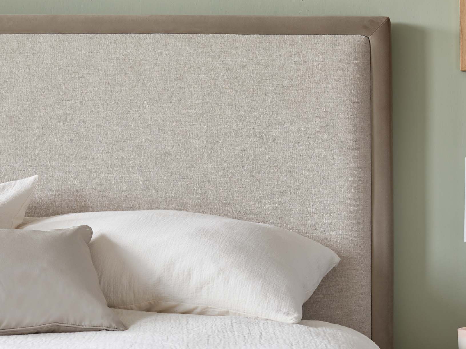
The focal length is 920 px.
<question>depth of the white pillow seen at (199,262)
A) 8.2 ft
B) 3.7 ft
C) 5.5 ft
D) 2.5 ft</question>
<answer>C</answer>
